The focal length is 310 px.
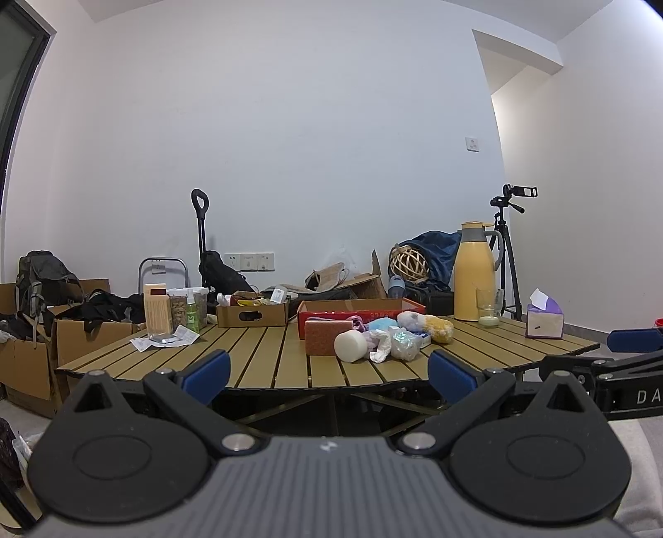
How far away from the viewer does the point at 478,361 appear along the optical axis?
52.6 cm

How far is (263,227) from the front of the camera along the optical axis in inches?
60.11

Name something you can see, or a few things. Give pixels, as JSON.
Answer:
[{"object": "red box", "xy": [361, 308]}]

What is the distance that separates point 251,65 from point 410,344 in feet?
5.747

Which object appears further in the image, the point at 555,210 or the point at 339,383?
the point at 555,210

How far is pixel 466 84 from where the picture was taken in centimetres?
159.7

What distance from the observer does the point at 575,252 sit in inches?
76.36

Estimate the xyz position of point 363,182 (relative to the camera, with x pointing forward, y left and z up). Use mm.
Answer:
(1563, -175, 495)

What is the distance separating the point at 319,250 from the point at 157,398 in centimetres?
149.0

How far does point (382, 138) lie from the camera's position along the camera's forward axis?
1.563m

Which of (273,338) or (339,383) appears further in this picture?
(273,338)

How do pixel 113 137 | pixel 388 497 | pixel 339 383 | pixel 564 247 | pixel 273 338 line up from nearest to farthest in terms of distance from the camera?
1. pixel 388 497
2. pixel 339 383
3. pixel 273 338
4. pixel 113 137
5. pixel 564 247

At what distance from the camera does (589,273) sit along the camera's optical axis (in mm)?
1793

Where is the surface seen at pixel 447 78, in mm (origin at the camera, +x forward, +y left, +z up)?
(1584, -755, 1271)

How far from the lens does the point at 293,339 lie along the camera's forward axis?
0.773 meters

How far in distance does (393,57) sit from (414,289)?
1.485 metres

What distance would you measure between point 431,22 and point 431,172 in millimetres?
1243

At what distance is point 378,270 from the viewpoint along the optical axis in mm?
1280
